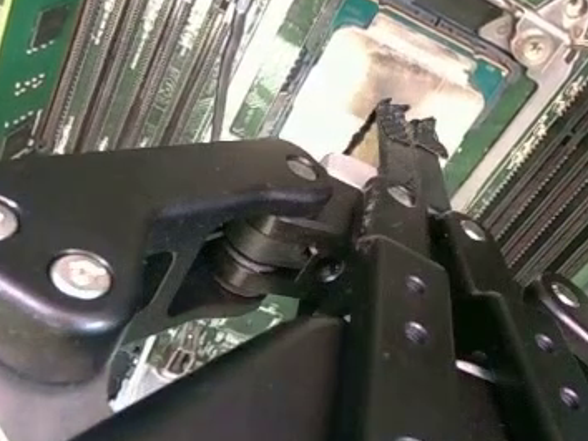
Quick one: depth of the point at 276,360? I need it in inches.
I'd estimate 3.0 in.
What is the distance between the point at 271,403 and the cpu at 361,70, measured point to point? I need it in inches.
Around 4.2 in, point to point.
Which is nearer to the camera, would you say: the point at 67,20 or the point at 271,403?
The nearer one is the point at 271,403.
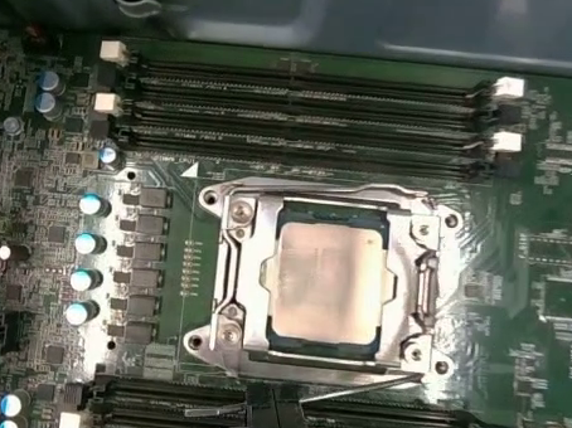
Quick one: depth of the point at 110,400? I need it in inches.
I'd estimate 7.1 in.
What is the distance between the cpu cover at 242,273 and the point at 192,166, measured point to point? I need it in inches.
Around 1.8 in, point to point.
